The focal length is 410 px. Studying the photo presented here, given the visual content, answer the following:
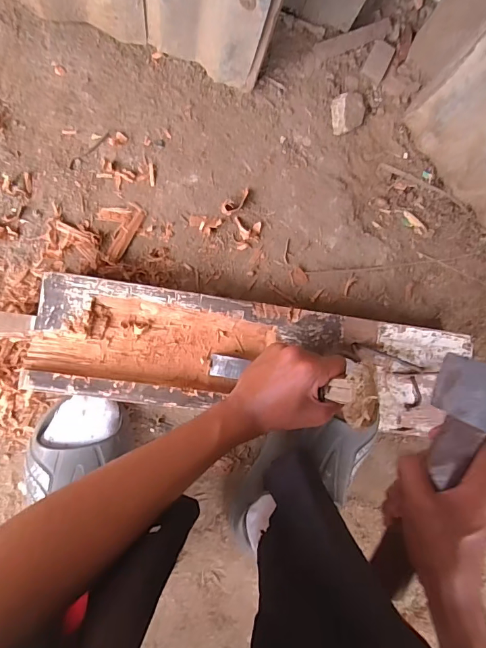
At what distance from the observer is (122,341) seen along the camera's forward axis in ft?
1.589

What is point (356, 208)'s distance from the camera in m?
0.581

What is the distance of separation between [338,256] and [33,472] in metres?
0.466

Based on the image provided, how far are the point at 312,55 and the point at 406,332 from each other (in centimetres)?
39.6

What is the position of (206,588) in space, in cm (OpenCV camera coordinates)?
(-4.8, 35.0, 53.8)

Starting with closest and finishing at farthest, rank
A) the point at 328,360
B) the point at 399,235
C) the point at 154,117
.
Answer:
the point at 328,360, the point at 154,117, the point at 399,235

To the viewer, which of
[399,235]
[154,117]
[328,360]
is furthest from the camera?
[399,235]

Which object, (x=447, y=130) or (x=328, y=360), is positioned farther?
(x=447, y=130)

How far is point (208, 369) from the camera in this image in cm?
50.1

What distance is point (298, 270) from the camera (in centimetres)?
55.2

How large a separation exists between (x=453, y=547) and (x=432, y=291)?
37.5cm

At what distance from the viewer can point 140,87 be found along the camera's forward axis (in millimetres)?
522

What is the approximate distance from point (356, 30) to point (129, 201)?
39.8 centimetres

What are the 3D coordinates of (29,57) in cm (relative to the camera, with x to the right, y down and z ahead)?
(-26.0, -32.5, 49.4)

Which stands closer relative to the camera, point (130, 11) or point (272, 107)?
point (130, 11)

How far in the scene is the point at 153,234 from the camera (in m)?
0.527

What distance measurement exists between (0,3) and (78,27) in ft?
0.292

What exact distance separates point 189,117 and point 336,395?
15.86 inches

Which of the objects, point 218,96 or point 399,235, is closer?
point 218,96

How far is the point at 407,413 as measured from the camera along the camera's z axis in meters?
0.518

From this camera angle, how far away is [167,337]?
0.495 metres

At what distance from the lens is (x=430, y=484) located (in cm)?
34.5

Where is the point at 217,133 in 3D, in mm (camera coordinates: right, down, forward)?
(-34, -254, 543)
